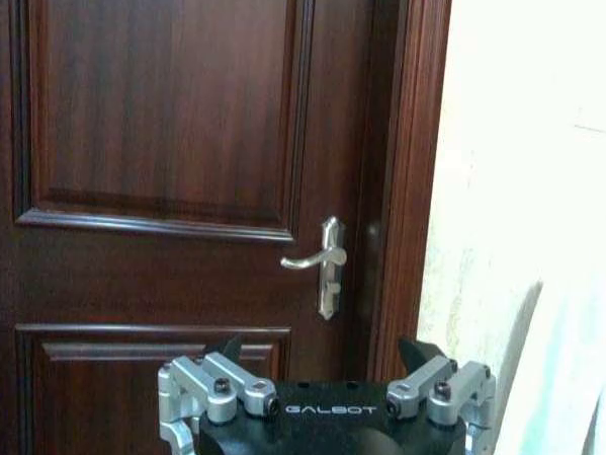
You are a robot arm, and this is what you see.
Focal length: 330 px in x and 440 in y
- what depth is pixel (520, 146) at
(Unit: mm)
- 573 millimeters.
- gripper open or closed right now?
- It's open, with the two fingers well apart.
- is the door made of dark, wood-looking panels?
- Yes, dark brown wood look.
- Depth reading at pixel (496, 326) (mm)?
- 592 millimeters.
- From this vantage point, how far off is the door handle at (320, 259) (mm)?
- 564 millimeters.
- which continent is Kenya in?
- Africa.
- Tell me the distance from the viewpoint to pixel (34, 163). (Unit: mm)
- 499 millimeters.
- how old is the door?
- Can't tell from the photo.
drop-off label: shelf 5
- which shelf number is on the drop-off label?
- The label says shelf 5.
